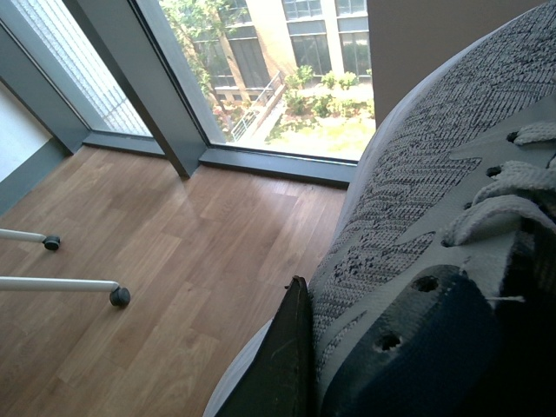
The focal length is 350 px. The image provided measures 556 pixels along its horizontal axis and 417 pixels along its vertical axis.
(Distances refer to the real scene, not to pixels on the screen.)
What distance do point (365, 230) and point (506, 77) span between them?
70 millimetres

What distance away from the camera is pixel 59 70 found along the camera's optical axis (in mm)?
1594

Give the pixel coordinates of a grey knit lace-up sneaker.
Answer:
(417, 175)

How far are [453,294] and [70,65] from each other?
6.346 feet

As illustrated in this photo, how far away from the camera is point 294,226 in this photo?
1086 mm

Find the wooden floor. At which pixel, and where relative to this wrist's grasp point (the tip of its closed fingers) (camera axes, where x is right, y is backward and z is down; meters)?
[175,243], offset (-0.359, -1.074, 0.081)

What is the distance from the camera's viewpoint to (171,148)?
130.0 cm

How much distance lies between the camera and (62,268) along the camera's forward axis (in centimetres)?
125.1

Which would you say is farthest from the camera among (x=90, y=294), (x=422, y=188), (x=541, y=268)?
(x=90, y=294)

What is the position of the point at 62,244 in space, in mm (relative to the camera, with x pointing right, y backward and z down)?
(-841, -1344, 121)

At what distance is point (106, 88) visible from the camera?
160.5 cm

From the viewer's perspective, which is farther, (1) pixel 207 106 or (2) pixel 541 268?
(1) pixel 207 106

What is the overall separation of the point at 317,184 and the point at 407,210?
110.2cm

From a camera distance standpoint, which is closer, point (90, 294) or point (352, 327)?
point (352, 327)

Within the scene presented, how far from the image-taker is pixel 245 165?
132.7 centimetres

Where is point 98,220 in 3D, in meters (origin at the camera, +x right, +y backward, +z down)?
(-0.726, -1.395, 0.027)

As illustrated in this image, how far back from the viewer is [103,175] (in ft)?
5.323

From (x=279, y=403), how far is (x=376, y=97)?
52.6cm

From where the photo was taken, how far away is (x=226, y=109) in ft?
4.243
